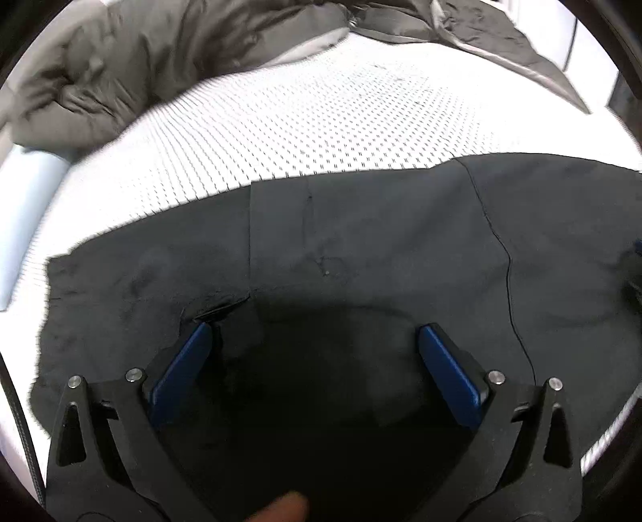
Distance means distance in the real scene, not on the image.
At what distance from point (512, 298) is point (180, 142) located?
0.357 m

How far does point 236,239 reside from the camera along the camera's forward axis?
153 millimetres

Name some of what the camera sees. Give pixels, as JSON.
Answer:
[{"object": "loose thread", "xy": [509, 266]}]

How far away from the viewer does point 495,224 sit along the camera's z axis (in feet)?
0.486

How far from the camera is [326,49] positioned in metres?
0.370

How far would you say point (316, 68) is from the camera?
1.042 feet

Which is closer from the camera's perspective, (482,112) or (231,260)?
(231,260)

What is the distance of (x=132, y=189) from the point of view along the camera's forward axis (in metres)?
0.219

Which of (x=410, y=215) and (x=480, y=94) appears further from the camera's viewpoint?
(x=480, y=94)

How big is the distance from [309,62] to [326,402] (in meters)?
0.465

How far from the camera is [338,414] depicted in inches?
3.84

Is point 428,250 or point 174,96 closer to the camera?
point 428,250

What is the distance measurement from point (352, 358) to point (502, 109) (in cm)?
43.3

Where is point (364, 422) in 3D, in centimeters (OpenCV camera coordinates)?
(2.4, 7.8, 9.5)

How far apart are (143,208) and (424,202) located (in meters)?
0.250

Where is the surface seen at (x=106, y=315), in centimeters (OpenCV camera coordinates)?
(-15.0, 4.3, 12.7)

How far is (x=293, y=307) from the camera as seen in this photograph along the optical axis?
0.418ft

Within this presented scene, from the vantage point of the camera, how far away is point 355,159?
200mm
